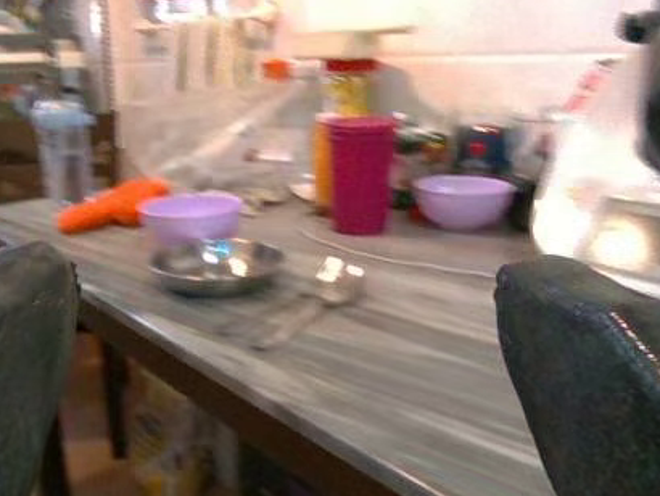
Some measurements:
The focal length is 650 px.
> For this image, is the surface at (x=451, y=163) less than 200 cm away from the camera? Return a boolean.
True
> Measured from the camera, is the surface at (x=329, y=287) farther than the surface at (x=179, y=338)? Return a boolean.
True
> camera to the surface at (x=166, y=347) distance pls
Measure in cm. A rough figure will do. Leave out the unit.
62
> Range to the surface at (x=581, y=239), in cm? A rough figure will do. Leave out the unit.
75
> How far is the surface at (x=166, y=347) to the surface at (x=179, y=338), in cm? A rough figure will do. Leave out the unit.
2
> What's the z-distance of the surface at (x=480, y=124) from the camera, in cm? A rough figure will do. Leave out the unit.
110
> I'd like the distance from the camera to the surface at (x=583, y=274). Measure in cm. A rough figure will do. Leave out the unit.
9
